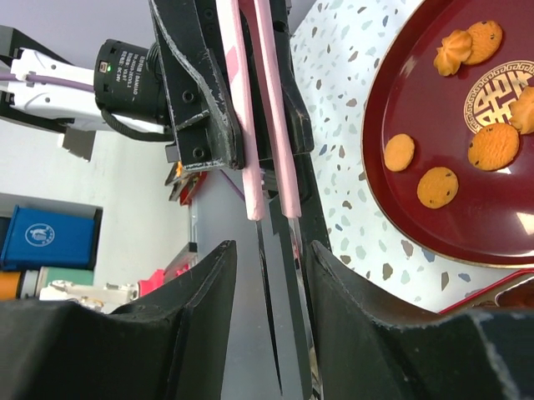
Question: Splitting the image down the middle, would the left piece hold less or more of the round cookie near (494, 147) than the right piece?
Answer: less

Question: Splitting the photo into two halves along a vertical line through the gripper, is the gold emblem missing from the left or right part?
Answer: left

